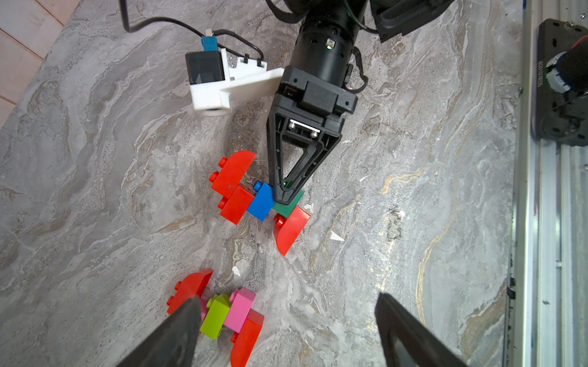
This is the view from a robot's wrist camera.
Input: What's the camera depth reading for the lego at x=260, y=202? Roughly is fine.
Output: 0.20 m
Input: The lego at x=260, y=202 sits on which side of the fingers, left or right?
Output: left
